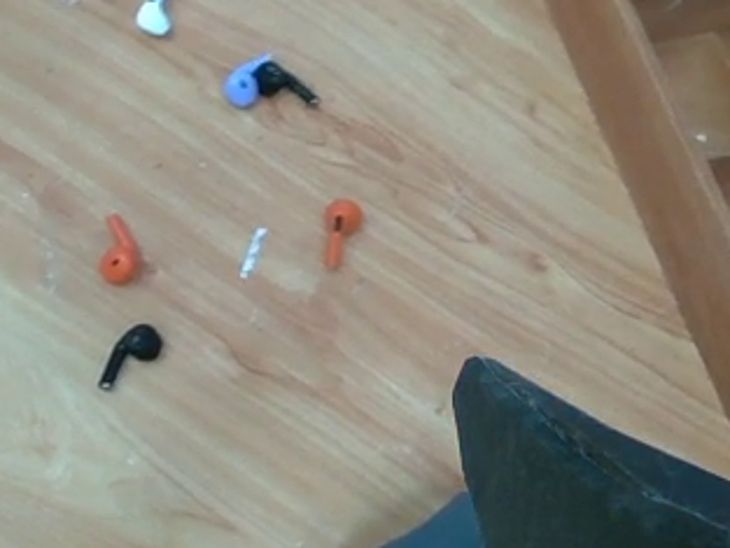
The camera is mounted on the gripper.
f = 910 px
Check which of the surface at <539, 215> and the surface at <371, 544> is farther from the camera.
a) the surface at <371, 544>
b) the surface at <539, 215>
b)
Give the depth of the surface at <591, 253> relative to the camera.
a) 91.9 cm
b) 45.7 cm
b)
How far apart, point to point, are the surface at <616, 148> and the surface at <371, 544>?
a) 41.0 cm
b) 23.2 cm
b)
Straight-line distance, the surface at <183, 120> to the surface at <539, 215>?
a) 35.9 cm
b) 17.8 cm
b)
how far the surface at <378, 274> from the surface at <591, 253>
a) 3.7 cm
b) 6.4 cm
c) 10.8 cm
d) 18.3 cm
c)
